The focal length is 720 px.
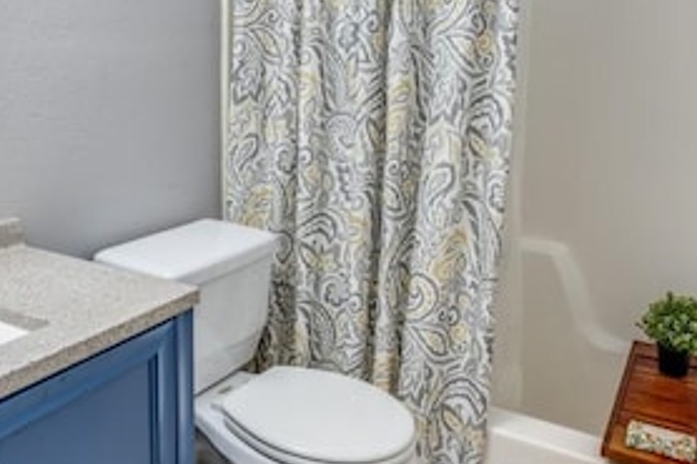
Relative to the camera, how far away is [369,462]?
146cm

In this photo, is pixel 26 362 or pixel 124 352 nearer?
pixel 26 362

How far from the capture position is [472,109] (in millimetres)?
1654

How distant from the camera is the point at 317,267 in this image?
193 centimetres

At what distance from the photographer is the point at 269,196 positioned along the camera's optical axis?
6.32 feet

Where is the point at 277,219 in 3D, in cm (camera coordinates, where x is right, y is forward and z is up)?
(-20, 193, 4)

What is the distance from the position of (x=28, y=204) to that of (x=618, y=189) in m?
1.80

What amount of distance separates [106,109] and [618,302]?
1.75m

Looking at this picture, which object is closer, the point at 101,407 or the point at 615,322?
the point at 101,407

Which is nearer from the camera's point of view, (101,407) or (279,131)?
(101,407)

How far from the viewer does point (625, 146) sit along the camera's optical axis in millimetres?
2406

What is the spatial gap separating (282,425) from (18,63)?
930 mm

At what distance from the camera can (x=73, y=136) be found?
5.01 feet

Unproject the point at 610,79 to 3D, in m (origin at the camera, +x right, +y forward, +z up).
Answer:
(0.79, 2.38, 0.48)

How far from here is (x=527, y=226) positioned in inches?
102

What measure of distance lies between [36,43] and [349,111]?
0.76 meters

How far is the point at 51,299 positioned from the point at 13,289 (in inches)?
3.9

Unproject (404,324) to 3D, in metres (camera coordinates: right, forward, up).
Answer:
(0.12, 1.82, -0.22)

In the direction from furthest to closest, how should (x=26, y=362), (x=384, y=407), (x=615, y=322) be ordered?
(x=615, y=322), (x=384, y=407), (x=26, y=362)

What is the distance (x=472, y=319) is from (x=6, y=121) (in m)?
1.12

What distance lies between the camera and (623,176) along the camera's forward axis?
7.95 feet

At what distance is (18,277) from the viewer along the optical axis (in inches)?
49.1

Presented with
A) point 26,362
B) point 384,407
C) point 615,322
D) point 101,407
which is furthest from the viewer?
point 615,322
